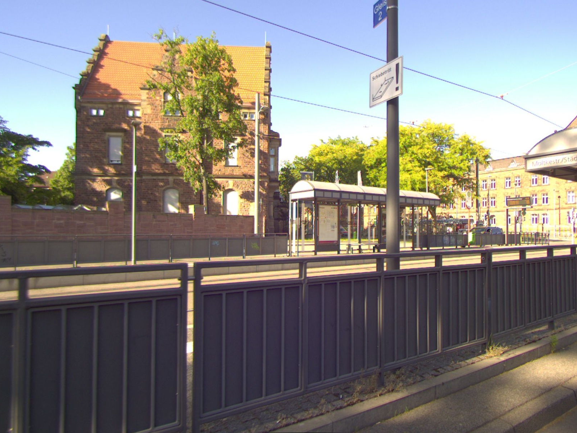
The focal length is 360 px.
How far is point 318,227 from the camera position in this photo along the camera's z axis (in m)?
16.5

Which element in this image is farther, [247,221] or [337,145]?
[337,145]

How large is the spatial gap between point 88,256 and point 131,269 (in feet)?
8.06

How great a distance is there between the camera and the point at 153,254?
1260 centimetres

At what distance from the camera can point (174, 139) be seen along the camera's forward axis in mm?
29181

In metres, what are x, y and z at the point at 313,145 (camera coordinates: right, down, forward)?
(3.63, -10.02, 51.94)

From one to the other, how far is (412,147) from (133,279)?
32.3 meters

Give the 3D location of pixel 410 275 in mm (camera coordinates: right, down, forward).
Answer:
(3641, 1691, 10457)

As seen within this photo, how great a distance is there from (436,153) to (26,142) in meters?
38.2

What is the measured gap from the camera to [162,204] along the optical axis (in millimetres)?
33061

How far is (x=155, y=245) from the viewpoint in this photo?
12655 mm

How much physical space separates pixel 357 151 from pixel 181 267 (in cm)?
3736

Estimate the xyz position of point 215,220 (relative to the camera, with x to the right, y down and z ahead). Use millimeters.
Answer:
(-4859, 240, 24065)

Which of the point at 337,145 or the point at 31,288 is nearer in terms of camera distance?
the point at 31,288

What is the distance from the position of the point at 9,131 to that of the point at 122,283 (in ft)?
76.2

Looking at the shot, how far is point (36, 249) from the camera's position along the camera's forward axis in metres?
10.8

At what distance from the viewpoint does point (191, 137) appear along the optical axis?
91.5 feet

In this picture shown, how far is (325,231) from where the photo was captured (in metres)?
16.6

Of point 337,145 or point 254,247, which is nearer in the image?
point 254,247

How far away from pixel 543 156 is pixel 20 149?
28.3m

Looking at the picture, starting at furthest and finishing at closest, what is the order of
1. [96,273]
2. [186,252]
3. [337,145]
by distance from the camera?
[337,145], [186,252], [96,273]

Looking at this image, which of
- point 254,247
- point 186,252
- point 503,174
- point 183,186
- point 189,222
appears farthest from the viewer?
point 503,174

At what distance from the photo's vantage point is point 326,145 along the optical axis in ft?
165
